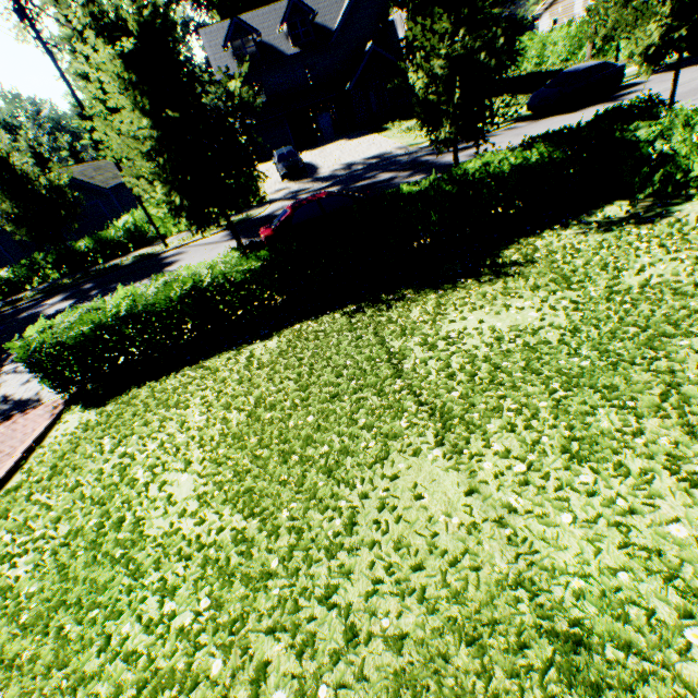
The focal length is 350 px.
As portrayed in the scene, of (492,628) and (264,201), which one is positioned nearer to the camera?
(492,628)

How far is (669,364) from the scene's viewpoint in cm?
369

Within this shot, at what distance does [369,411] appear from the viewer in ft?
14.8

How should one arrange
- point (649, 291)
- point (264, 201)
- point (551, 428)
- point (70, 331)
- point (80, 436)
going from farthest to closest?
point (264, 201), point (70, 331), point (80, 436), point (649, 291), point (551, 428)

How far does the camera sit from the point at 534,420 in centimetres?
359

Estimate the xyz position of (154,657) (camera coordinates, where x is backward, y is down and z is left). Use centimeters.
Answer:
(-275, 243, 154)

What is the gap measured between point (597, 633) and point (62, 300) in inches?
871

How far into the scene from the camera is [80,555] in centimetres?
399

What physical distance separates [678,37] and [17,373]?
22.2 metres

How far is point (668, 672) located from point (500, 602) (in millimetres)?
808

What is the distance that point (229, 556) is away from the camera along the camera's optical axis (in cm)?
334

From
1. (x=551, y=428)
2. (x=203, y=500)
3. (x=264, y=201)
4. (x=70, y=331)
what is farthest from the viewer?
(x=264, y=201)

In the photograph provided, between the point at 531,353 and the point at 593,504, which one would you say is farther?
the point at 531,353

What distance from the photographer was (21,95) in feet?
232

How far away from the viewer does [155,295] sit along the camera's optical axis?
7.90m

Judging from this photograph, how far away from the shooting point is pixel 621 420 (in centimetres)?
326

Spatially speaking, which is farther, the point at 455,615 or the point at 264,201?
the point at 264,201

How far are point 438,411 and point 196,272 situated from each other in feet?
21.8

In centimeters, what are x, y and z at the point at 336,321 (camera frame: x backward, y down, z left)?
(-739, -59, 27)

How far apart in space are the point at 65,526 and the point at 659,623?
6077mm

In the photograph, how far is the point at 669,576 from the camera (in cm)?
212

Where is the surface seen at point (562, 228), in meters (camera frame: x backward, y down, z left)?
(-7.94, -2.74, -4.85)

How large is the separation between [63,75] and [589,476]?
22.8 meters
